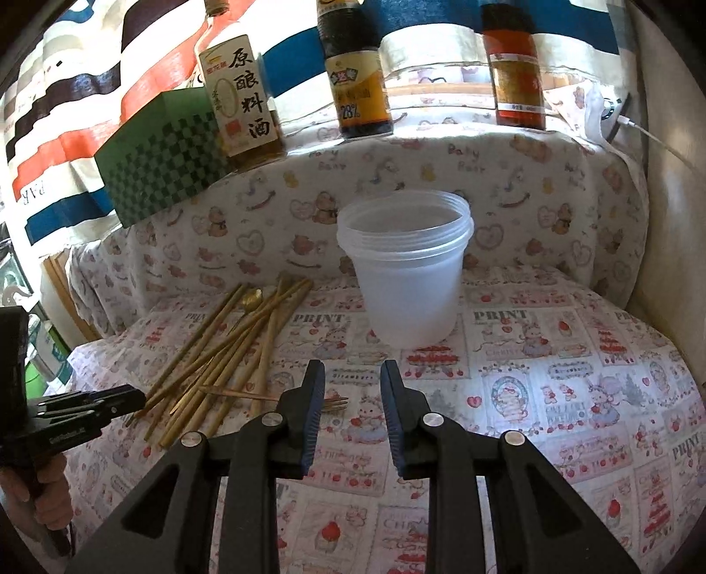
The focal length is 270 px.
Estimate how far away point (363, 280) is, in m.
0.188
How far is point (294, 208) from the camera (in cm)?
26.7
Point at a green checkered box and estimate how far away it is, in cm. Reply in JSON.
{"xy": [167, 154], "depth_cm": 21.4}
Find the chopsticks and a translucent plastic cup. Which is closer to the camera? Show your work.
Chopsticks: at (230, 345), depth ≈ 25.5 cm
Translucent plastic cup: at (407, 269), depth ≈ 16.0 cm
Comparison: 16.0 < 25.5
Closer to the camera: translucent plastic cup
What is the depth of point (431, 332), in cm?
20.2
